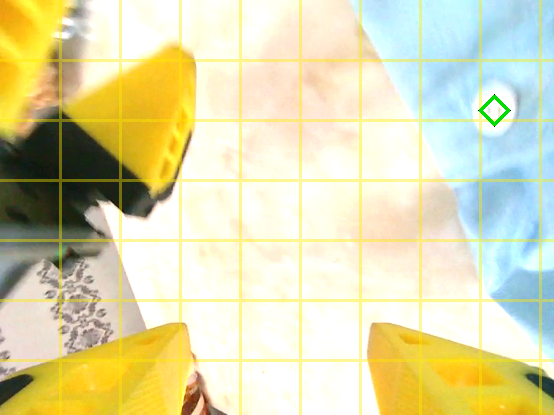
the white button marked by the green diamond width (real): 0.015m
